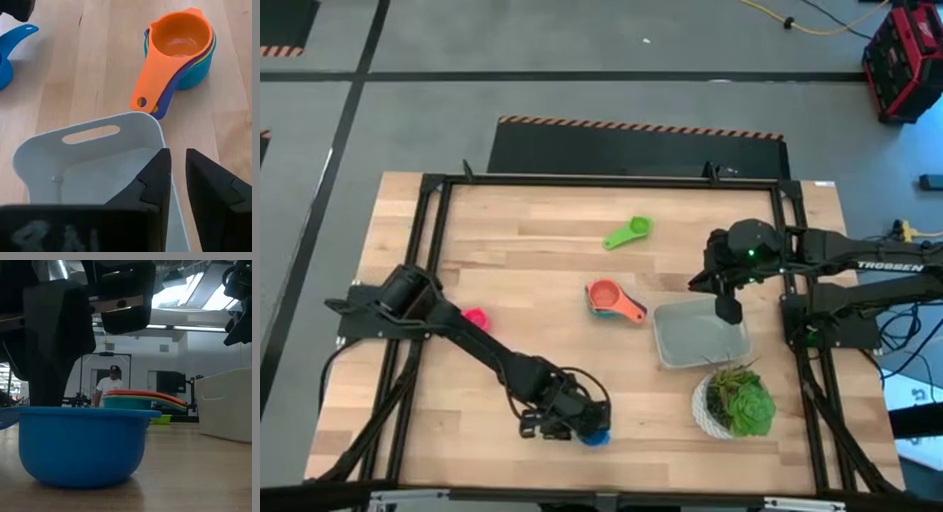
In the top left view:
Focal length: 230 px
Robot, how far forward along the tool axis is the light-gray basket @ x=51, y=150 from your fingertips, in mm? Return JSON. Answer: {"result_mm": 115}
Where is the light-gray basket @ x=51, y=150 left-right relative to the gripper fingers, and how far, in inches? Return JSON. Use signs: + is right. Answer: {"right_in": -4.7}
